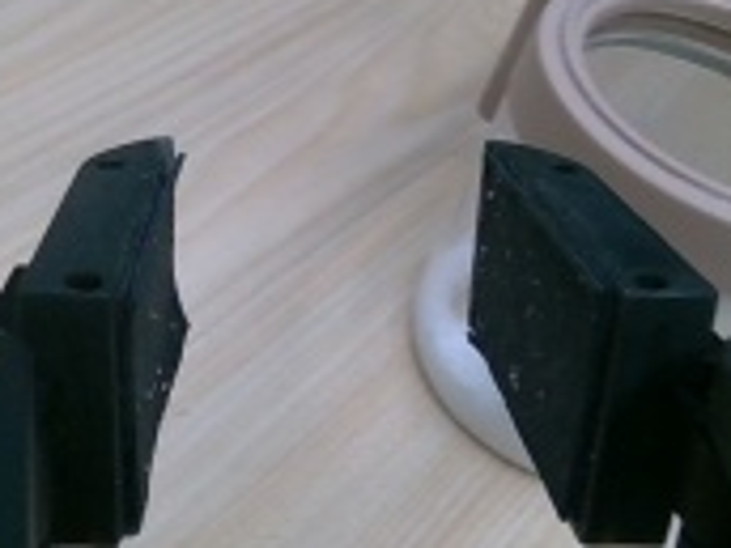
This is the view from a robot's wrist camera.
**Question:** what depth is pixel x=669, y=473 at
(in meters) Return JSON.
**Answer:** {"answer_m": 0.084}

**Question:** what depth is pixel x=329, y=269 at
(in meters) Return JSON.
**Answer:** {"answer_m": 0.252}

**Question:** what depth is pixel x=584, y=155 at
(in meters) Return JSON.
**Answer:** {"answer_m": 0.167}

